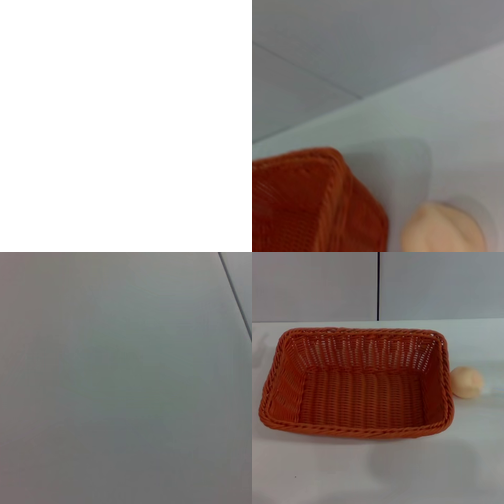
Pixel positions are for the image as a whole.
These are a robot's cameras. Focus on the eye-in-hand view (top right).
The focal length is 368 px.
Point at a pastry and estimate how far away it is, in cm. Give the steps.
Pixel: (443, 239)
Opposite edges: (400, 240), (485, 240)
Apparent size = 485 - 400 = 85 px
Actual size ≈ 6.0 cm
Depth = focal length × actual size / apparent size = 368 × 6.0 / 85 = 26.0 cm
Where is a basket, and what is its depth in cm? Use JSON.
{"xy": [291, 225], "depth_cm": 47.9}
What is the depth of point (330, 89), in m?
0.465
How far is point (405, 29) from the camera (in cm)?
34.1
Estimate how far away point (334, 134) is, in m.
0.495
